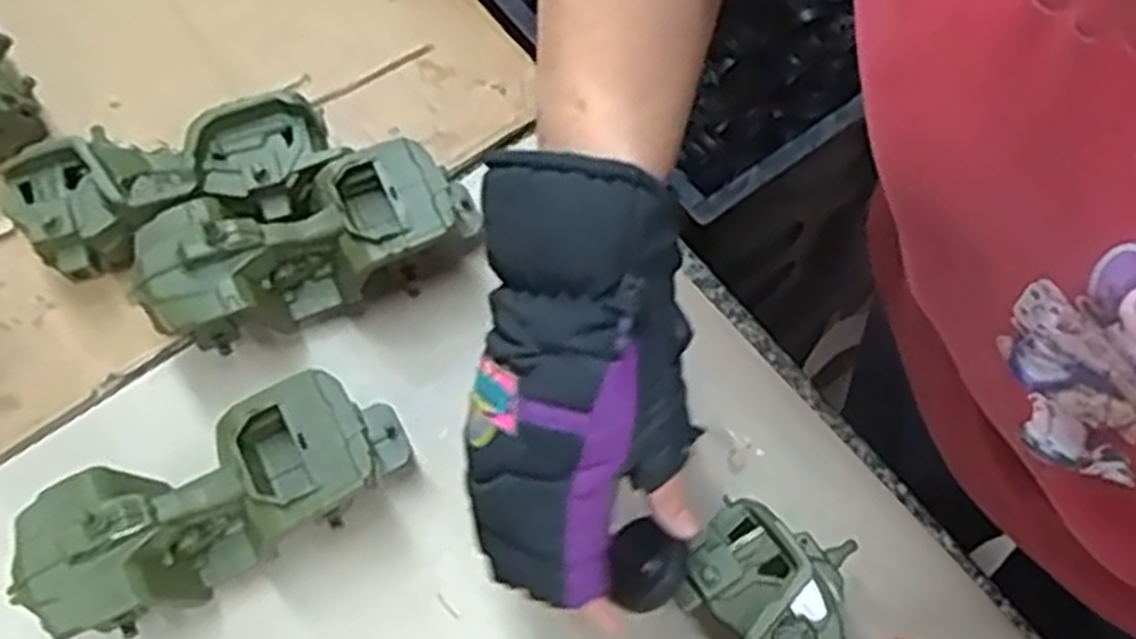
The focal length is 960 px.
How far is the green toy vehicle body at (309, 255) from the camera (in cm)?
56.3
